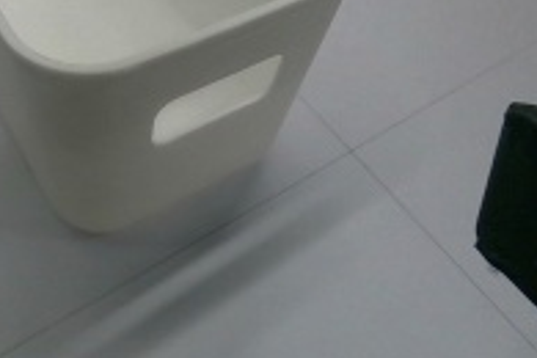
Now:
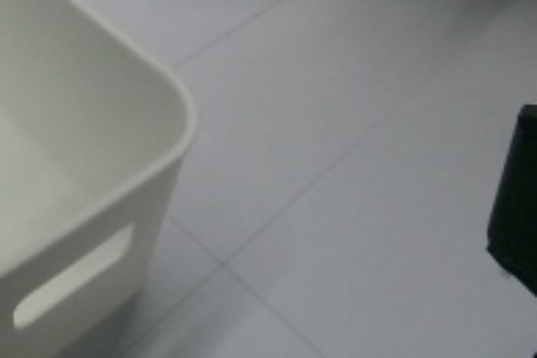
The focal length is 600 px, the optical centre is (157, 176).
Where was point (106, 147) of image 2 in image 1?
[251, 3]
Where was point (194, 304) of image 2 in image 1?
[316, 183]
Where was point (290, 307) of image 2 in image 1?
[418, 202]
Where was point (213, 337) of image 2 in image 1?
[332, 217]
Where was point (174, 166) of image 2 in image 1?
out of view
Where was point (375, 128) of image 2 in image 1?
out of view
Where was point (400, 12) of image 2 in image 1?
out of view
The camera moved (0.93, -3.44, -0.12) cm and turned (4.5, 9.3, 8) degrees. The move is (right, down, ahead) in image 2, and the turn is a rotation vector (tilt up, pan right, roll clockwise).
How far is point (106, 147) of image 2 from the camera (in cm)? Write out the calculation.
In image 1: (251, 3)
Lens distortion: small
With the camera's turn undone = (251, 3) rotated by (-4.5, -9.3, -8) degrees = (131, 50)
Disparity in y = 50 - 147 = -97 px
Pixels from centre = 50 - 176 = -126 px
Depth = (focal length × move down - pixels from centre × move ahead) / disparity = (600 × (-3.44) - (-126) × (-0.12)) / (-97) = (-2064 - 15.12) / (-97) = -2079.12 / (-97) = 21.4 cm
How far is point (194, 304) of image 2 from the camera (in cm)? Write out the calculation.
In image 1: (316, 183)
Lens distortion: small
With the camera's turn undone = (316, 183) rotated by (-4.5, -9.3, -8) degrees = (218, 214)
Disparity in y = 214 - 304 = -90 px
Pixels from centre = 214 - 176 = 38 px
Depth = (focal length × move down - pixels from centre × move ahead) / disparity = (600 × (-3.44) - 38 × (-0.12)) / (-90) = (-2064 - (-4.56)) / (-90) = -2059.44 / (-90) = 22.9 cm
